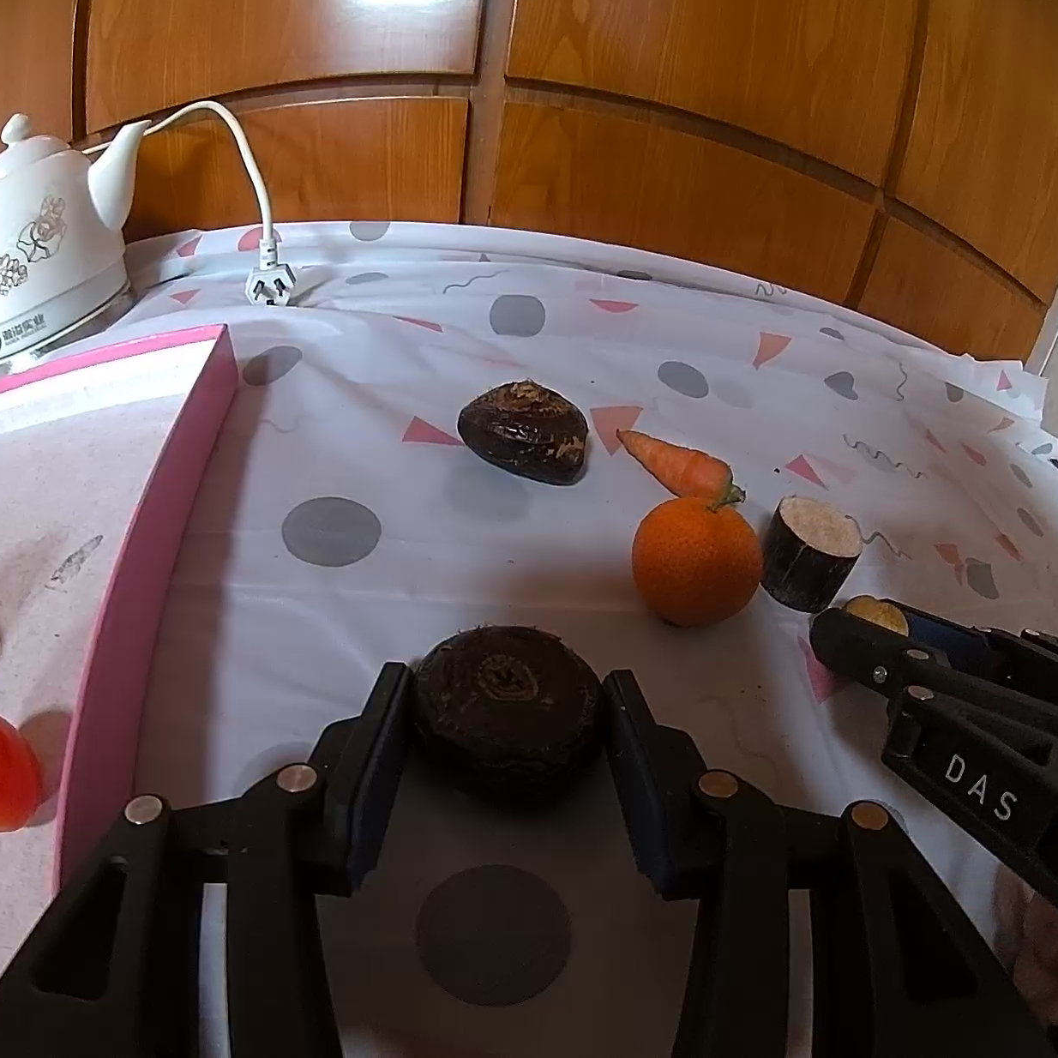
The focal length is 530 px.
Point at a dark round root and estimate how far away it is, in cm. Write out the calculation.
Pixel: (508, 712)
Opposite edges: (413, 715), (604, 715)
Apparent span = 604 - 413 = 191 px
Actual span ~ 3.9 cm
Depth = focal length * actual span / apparent span = 530 * 3.9 / 191 = 10.8 cm
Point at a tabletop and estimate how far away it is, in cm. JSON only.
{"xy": [424, 579], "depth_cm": 15.0}
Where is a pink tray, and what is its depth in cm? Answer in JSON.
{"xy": [108, 628], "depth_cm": 9.0}
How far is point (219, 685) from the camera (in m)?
0.115
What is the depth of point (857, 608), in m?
0.147
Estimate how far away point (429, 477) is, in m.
0.182
